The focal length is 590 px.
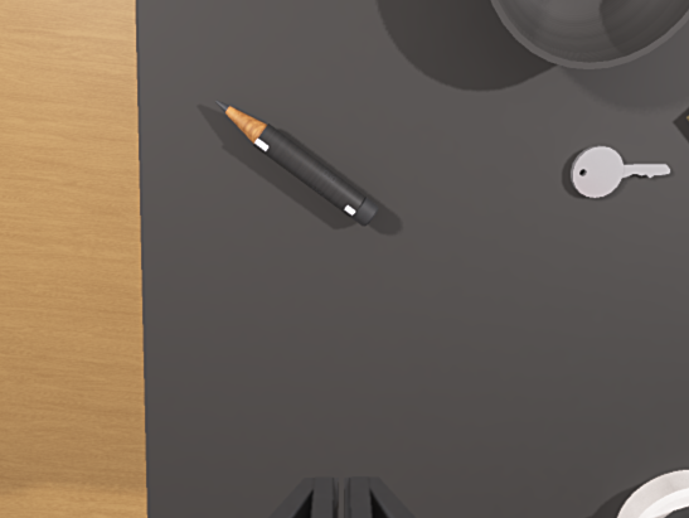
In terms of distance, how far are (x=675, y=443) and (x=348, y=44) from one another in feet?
1.07

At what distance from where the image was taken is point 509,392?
370 mm

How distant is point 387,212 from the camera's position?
13.20 inches

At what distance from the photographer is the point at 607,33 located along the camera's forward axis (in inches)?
11.59

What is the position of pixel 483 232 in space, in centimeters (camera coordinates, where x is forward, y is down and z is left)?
(33.8, -1.5, -8.0)

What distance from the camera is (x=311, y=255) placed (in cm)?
34.3

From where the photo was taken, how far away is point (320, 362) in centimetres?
36.4

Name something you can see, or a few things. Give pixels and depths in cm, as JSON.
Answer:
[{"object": "marker", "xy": [304, 166], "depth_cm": 31.4}, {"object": "key", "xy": [606, 170], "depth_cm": 32.3}]

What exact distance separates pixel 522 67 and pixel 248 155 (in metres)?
0.15

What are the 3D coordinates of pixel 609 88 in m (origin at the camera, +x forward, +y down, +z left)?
(0.314, -0.090, -0.140)

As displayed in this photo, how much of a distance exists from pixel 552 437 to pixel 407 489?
4.04 inches

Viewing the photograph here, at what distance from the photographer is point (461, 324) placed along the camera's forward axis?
35.6cm

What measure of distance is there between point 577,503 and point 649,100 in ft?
0.87

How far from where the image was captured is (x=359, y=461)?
1.268 ft

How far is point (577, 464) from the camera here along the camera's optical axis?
0.39 m
